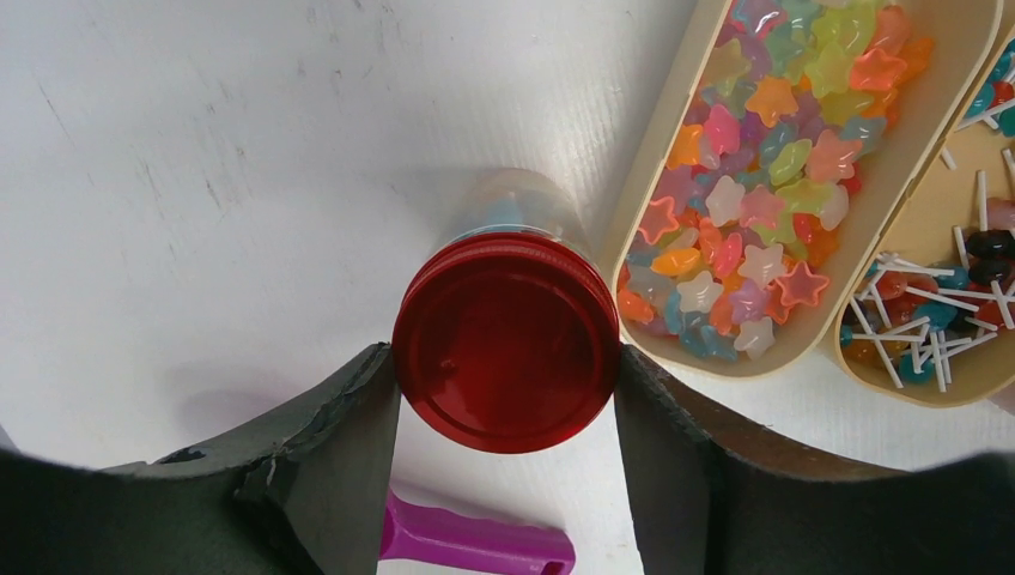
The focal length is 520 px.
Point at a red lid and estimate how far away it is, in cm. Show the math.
Pixel: (505, 342)
Edge pixels: (393, 342), (619, 342)
Span in the image = 619 - 393 = 226 px
Actual span ≈ 6.0 cm
Depth = focal length * actual span / span in the image = 520 * 6.0 / 226 = 13.8 cm
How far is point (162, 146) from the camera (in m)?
0.238
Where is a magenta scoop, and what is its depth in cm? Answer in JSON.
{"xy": [431, 536], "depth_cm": 27.5}
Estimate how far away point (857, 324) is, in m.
0.255
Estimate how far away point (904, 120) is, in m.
0.212
